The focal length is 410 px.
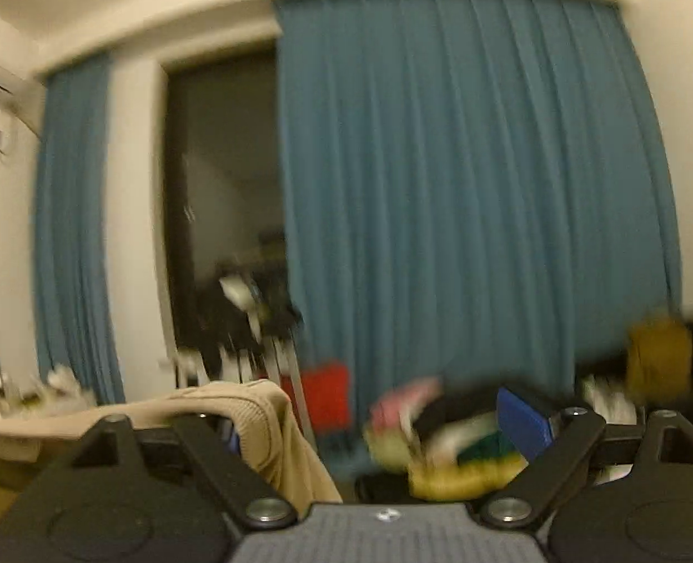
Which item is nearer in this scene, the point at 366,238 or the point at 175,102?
the point at 366,238

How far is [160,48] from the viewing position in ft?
5.600

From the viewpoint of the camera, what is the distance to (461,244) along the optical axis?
1.456 meters

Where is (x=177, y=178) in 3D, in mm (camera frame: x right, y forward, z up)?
(-807, 1811, 488)

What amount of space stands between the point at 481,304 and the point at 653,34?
152.3 centimetres

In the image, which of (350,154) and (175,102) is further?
(175,102)

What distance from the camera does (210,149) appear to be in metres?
1.800

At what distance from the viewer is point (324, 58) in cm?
150.8

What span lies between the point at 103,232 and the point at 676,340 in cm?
244.0

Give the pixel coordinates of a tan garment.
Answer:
(267,426)

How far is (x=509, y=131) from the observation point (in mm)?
1426

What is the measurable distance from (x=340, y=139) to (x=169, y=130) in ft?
3.066

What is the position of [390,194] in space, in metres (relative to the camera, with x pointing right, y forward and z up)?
(0.157, 1.475, 0.319)

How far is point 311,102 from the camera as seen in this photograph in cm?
150.0

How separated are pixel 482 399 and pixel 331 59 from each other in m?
1.380

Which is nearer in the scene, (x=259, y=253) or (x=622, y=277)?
(x=622, y=277)

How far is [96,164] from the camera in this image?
1658mm

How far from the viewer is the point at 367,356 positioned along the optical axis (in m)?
1.494
